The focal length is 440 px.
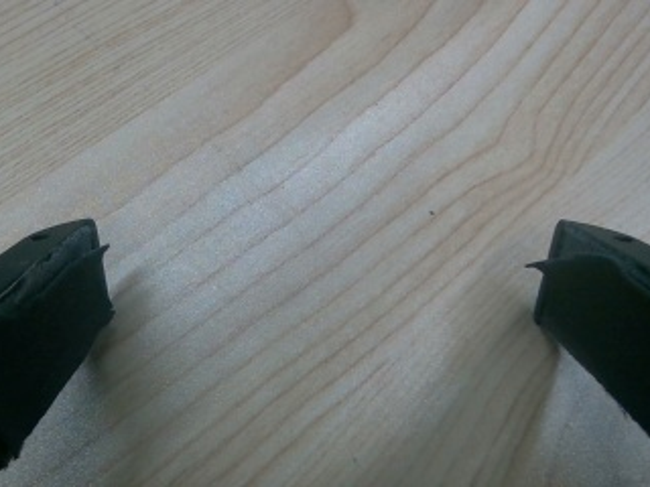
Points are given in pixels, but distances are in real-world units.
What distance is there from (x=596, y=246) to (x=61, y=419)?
0.10 meters

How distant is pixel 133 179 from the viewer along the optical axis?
10.4cm

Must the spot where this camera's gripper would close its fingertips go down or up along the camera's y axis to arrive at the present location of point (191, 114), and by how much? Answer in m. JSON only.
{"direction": "up", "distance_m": 0.036}

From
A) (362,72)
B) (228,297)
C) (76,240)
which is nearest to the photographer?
(76,240)

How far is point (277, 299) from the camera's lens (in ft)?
0.32

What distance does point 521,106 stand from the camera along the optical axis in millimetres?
122

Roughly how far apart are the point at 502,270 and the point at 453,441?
0.127ft

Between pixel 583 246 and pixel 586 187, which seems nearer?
pixel 583 246

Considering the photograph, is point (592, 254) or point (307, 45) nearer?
point (592, 254)

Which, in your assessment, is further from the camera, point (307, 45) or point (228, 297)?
point (307, 45)

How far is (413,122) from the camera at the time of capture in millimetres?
117

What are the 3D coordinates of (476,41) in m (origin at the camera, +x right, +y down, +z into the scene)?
(0.043, -0.058, 0.130)

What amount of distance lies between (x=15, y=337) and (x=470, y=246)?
3.55 inches

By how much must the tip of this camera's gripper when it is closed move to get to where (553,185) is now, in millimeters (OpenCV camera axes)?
(55, -16, 1)

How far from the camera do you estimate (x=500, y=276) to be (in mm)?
102

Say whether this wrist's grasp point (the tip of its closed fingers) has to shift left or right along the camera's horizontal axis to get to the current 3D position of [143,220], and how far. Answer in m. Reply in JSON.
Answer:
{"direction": "left", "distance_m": 0.043}

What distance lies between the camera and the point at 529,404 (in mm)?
92

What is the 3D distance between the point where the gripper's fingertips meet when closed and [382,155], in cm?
2.8

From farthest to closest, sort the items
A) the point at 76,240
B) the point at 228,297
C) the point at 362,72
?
1. the point at 362,72
2. the point at 228,297
3. the point at 76,240

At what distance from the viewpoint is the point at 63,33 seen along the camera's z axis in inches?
4.72

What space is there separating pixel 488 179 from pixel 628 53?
6.3cm

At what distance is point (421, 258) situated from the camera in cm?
10.2

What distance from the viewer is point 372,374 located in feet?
0.30

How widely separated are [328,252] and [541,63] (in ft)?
0.28

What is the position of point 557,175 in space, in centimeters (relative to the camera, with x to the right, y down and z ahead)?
(5.7, -1.7, 11.4)

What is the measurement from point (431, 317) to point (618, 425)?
0.135ft

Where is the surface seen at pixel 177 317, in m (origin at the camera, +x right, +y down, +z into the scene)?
(-0.032, 0.016, 0.093)
